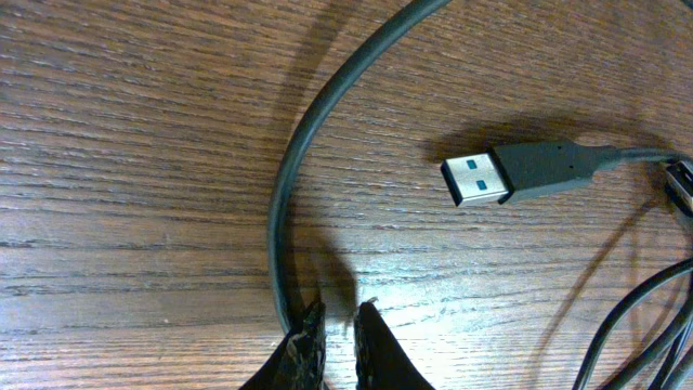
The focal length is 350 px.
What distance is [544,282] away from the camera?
120 mm

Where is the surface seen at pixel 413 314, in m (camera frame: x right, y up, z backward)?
(0.020, -0.036, -0.107)

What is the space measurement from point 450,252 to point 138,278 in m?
0.082

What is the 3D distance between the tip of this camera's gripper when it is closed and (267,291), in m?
0.022

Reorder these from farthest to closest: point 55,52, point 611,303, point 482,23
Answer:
point 611,303
point 482,23
point 55,52

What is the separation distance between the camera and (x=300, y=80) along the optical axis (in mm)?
76

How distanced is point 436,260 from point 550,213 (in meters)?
0.041

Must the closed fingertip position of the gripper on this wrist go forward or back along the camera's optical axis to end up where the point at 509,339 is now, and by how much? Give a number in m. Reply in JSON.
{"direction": "forward", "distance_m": 0.029}

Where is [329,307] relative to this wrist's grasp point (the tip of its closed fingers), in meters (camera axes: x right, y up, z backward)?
(-0.004, 0.003, -0.002)

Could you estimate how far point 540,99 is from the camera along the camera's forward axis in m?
0.095

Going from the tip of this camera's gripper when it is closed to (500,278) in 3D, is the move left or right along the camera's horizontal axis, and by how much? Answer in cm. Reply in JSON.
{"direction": "right", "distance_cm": 5.0}

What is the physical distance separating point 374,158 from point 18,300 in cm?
8.4

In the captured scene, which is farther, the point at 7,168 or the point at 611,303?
the point at 611,303

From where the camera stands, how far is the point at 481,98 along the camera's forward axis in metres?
0.090

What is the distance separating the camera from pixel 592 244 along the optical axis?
4.73 inches

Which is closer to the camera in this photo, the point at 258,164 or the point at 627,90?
the point at 258,164

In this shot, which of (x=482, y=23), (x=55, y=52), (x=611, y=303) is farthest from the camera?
(x=611, y=303)

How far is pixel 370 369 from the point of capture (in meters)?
0.067

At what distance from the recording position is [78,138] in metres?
0.068

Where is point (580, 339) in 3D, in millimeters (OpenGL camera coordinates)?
(91, -56, -137)

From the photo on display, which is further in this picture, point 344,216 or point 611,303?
point 611,303

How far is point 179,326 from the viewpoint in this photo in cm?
8.7

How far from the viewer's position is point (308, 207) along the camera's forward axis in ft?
0.283

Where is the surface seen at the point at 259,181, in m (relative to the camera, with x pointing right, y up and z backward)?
(-0.020, 0.003, -0.081)

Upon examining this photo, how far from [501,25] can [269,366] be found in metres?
0.091

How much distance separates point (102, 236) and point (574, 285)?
14.5 centimetres

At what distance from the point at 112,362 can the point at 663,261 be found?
0.615ft
